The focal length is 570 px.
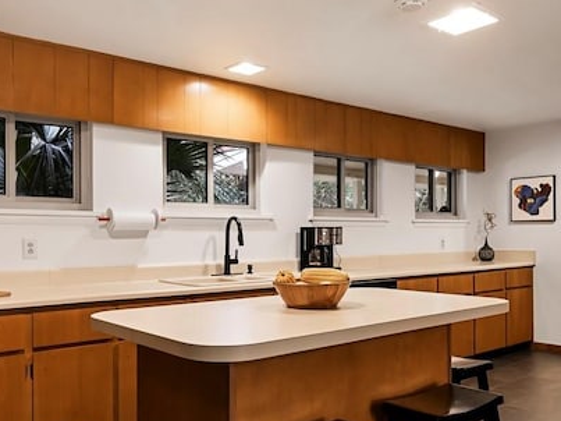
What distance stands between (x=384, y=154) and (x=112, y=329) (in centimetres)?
383

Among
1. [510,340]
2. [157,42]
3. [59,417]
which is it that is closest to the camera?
[59,417]

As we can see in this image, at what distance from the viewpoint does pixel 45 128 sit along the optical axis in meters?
3.45

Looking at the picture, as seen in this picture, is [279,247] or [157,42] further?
[279,247]

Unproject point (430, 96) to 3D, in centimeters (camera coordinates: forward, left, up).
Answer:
(463, -121, 91)

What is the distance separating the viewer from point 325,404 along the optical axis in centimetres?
179

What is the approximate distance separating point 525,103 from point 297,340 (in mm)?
4144

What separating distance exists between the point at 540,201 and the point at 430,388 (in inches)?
163

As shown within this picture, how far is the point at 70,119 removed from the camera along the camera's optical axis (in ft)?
11.1

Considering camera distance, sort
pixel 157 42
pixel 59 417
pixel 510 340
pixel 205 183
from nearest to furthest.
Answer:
1. pixel 59 417
2. pixel 157 42
3. pixel 205 183
4. pixel 510 340

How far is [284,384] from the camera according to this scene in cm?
167

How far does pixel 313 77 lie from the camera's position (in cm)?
402

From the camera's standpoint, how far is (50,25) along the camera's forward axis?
9.94ft

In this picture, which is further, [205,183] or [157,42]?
[205,183]

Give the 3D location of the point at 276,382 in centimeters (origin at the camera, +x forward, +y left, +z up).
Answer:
(165, 1, -51)

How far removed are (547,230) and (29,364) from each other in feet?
16.1

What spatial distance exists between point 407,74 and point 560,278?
287 cm

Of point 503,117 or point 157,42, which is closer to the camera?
point 157,42

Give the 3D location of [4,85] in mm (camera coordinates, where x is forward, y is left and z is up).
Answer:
(3113, 1489, 670)

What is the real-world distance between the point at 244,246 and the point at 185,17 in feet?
5.77

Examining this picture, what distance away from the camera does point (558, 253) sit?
552 centimetres

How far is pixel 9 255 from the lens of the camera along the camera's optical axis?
10.2ft

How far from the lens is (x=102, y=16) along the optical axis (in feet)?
9.55
